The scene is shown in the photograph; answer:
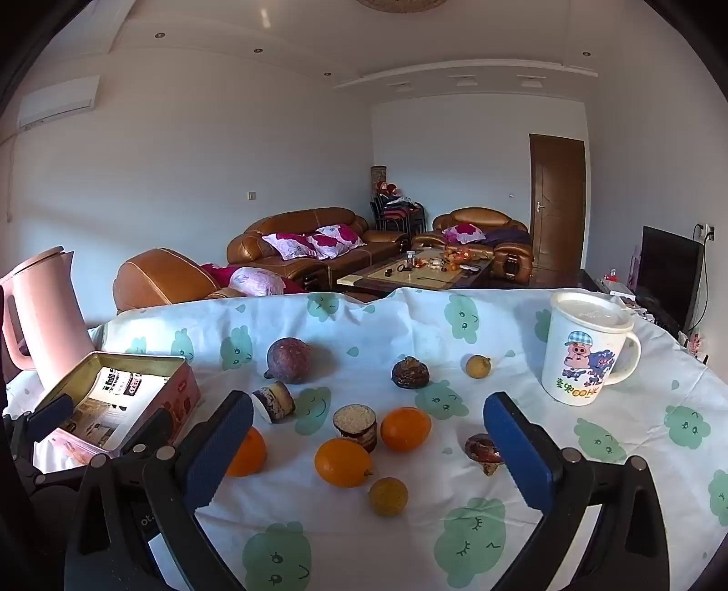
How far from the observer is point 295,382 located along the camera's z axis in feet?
0.923

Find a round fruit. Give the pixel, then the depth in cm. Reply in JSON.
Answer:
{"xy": [288, 358], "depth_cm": 27.3}

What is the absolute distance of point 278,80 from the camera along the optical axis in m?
2.357

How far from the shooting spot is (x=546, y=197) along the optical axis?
3273 mm

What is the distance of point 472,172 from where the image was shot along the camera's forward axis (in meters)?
3.659

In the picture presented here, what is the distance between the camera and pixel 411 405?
0.833 ft

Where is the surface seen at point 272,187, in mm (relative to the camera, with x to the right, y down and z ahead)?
(-1069, -1408, 2791)

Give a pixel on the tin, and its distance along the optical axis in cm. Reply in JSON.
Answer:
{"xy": [136, 395], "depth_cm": 24.5}

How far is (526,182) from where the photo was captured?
3333 millimetres

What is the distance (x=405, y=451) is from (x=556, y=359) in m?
0.172

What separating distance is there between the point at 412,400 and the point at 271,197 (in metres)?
3.105

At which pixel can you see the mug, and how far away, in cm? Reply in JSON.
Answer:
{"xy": [587, 350], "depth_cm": 19.4}

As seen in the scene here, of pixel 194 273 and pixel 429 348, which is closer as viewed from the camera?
pixel 429 348

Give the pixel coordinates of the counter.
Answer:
[607, 523]

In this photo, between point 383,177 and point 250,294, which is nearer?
point 250,294

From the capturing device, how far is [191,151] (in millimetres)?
1858

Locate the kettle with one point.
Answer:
(41, 313)

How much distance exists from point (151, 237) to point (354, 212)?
9.691 ft

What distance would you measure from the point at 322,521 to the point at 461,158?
4559 mm

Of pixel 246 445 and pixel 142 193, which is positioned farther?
pixel 142 193

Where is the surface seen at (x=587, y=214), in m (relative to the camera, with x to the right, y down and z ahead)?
(3.265, -1.467, 3.021)

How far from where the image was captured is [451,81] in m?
2.834
